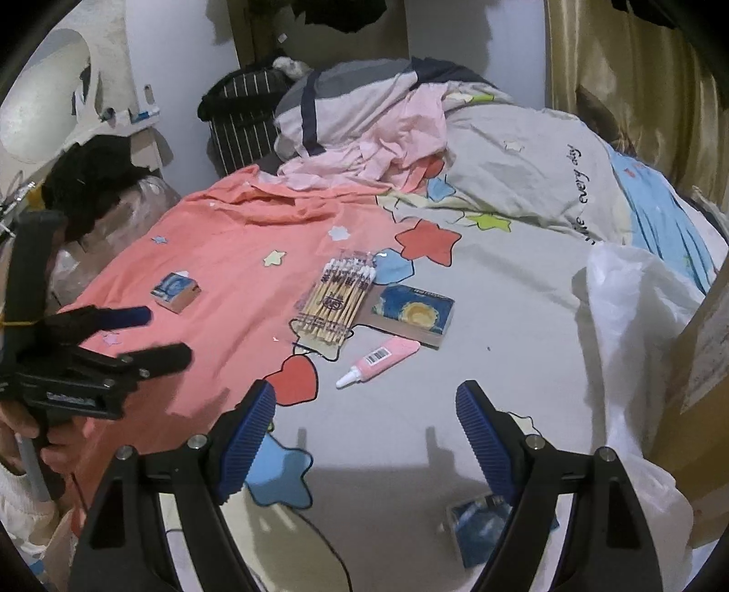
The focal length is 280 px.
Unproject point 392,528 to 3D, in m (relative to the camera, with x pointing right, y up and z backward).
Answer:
(0.017, -0.134, -0.134)

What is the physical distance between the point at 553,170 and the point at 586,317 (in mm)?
274

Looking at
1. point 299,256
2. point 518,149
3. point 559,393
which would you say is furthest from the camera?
point 518,149

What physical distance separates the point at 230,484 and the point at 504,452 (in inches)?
3.17

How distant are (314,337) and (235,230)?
27.7cm

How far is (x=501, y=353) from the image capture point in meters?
0.214

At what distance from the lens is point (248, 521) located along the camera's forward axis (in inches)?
5.42

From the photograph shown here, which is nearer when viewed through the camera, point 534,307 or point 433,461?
point 433,461

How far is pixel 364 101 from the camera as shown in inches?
17.53

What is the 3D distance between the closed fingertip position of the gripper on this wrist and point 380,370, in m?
0.085

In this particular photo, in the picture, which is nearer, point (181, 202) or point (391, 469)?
point (391, 469)

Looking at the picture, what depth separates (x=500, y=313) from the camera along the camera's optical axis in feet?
0.801

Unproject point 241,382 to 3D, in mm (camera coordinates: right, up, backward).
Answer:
(-105, -61, -215)

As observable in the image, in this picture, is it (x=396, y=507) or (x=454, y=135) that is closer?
(x=396, y=507)

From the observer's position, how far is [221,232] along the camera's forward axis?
409 mm

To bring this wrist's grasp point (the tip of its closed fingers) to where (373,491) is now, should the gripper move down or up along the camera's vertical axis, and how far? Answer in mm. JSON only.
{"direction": "down", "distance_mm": 79}

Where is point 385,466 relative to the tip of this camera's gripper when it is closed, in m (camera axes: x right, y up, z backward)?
(0.012, -0.066, -0.035)

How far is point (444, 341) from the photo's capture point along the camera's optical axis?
0.231 metres

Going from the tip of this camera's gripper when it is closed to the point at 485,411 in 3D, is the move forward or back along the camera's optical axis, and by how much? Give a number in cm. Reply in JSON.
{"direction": "back", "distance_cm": 4.2}

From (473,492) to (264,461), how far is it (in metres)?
0.144

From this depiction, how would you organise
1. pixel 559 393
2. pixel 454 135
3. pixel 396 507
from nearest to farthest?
pixel 396 507 → pixel 559 393 → pixel 454 135

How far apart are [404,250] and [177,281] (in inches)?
11.25

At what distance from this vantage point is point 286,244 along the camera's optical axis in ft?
1.147

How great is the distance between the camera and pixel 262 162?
2.086 ft

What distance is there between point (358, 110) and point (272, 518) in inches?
24.61

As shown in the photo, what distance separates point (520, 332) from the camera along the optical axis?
0.226 m

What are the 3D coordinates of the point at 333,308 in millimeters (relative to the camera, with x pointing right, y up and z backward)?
(-29, 3, -251)
